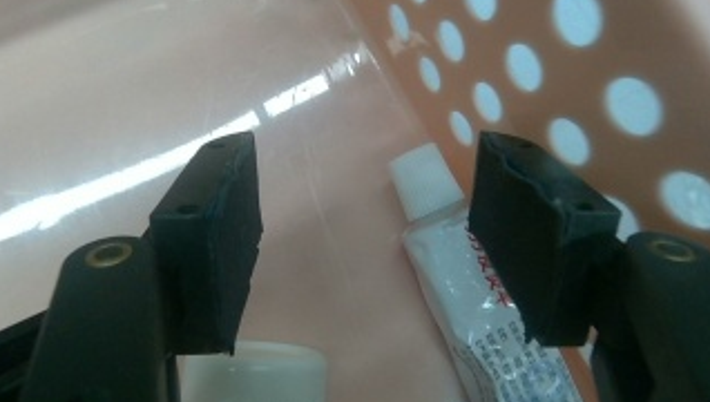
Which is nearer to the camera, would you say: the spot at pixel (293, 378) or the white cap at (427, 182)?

Comparing the spot at pixel (293, 378) and the white cap at (427, 182), the smaller distance from the camera belongs to the spot at pixel (293, 378).

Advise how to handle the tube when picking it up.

Grip it gently around the body without squeezing hard, so the contents aren't forced out.

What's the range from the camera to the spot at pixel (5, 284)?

From where the picture was taken, the spot at pixel (5, 284) is about 117 mm away.

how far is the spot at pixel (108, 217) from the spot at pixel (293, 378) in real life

The estimated distance from the spot at pixel (108, 217) to the spot at pixel (293, 378) is 67 mm.

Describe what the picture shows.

Two dark gripper fingers reach into a pinkish-brown container with a perforated side, where a capped tube with printed text lies near a round white object.

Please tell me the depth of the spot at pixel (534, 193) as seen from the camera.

The spot at pixel (534, 193) lies at roughly 68 mm from the camera.

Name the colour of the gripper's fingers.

The gripper's fingers are black.

